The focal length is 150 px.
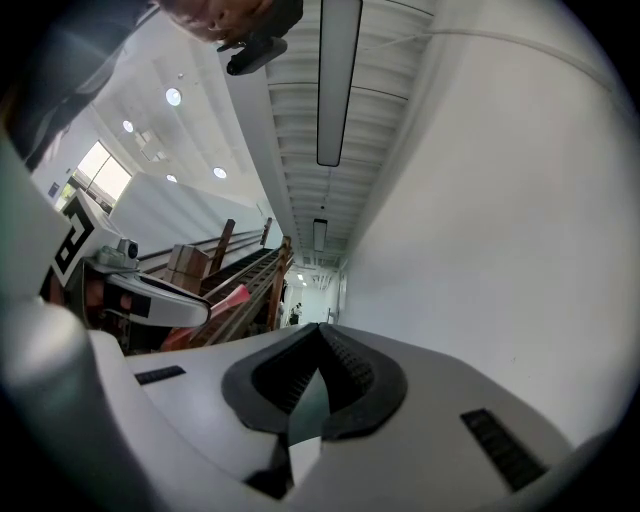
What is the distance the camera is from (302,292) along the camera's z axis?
143.34 inches

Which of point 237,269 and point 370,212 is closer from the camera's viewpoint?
point 370,212

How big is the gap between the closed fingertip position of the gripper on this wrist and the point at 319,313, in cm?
373.4

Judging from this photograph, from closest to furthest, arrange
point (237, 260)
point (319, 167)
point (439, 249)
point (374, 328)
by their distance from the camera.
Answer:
1. point (439, 249)
2. point (374, 328)
3. point (319, 167)
4. point (237, 260)

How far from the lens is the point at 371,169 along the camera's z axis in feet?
4.819

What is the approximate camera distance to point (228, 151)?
1.805m

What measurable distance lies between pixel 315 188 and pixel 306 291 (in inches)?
100.60

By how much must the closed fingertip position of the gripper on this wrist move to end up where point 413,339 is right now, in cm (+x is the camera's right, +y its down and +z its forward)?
(47.2, 38.9, 52.4)

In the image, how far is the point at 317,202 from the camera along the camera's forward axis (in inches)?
84.06

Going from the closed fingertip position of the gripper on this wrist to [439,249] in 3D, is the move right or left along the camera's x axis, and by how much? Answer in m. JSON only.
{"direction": "right", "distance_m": 0.525}

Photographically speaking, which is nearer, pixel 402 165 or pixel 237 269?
pixel 402 165

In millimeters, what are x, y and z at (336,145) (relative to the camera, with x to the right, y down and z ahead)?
(107, -789, 962)

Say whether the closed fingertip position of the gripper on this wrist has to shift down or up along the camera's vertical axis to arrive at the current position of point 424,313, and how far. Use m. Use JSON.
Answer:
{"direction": "down", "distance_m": 0.235}

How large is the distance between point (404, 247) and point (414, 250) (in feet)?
0.391

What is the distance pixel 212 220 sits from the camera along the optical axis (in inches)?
98.96

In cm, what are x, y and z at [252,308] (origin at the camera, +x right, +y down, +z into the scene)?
(-94.8, 76.2, 186.8)

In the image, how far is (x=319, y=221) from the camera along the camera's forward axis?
2.041 meters

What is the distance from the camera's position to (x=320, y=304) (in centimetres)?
360.2

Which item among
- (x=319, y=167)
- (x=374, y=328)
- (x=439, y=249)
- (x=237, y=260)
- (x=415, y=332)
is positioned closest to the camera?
(x=439, y=249)

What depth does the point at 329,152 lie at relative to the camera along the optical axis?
40.36 inches

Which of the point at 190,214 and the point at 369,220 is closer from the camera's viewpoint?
the point at 369,220

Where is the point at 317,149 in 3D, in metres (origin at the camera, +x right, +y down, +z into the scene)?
(-0.034, -0.787, 1.009)

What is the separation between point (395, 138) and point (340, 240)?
231.6 centimetres

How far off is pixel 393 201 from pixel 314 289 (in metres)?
3.017

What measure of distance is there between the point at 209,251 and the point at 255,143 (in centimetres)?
239.4

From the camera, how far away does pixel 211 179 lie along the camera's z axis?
2.331m

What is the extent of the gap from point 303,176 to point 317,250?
1627 mm
